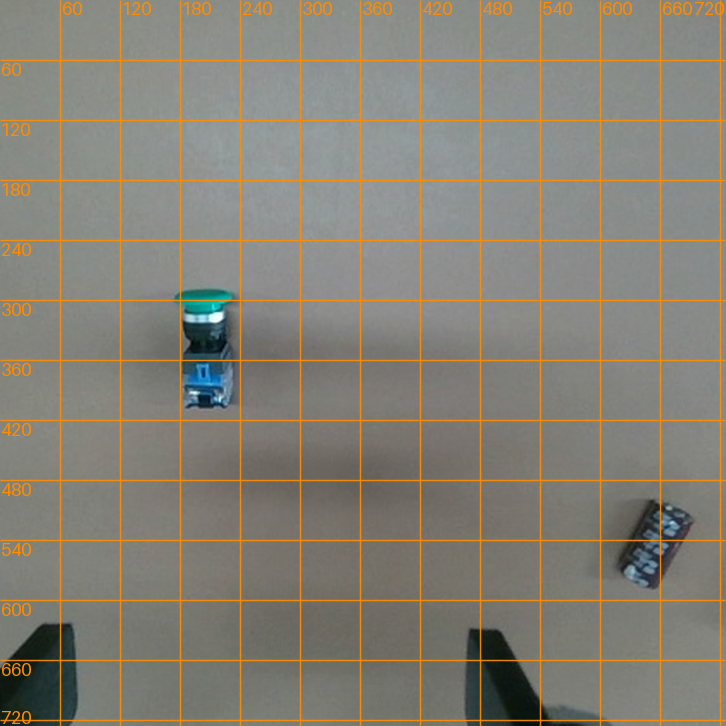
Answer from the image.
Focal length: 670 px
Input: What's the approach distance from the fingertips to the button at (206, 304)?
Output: 290 mm
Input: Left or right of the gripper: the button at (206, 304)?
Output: left
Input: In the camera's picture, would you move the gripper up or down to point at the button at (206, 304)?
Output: up
